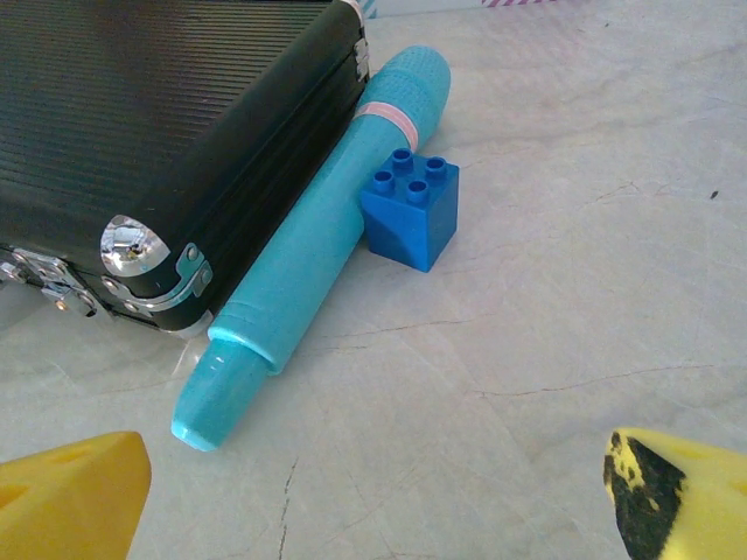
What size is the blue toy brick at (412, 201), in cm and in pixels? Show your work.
Physical size ≈ 4.8 cm
Opposite edges: (390, 258), (429, 158)
Size in the image = √((429 − 390)² + (258 − 158)²) = 107 px
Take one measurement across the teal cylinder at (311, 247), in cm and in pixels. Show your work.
Physical size ≈ 3.1 cm
Opposite edges: (279, 227), (342, 267)
Size in the image = √((342 − 279)² + (267 − 227)²) = 75 px
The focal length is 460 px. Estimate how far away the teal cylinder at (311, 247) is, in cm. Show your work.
Distance from the camera = focal length × physical size / size in the image = 460 × 3.1 / 75 = 19.0 cm
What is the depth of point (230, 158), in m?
0.181
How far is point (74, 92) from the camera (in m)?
0.217
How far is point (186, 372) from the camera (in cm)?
19.1
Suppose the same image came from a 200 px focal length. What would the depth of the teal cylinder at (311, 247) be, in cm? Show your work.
Distance from the camera = focal length × physical size / size in the image = 200 × 3.1 / 75 = 8.3 cm
